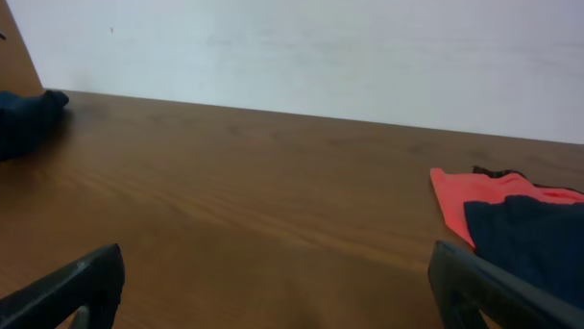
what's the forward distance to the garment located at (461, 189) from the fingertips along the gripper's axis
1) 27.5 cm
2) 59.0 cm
1) 27.5 cm
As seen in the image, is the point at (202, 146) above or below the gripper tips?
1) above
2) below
1) above
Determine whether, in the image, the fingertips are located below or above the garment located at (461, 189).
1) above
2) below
2) below
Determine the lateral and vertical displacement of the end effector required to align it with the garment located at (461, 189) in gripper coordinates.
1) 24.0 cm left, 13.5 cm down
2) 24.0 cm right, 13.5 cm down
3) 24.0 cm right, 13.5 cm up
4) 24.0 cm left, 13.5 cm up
2) 24.0 cm right, 13.5 cm down
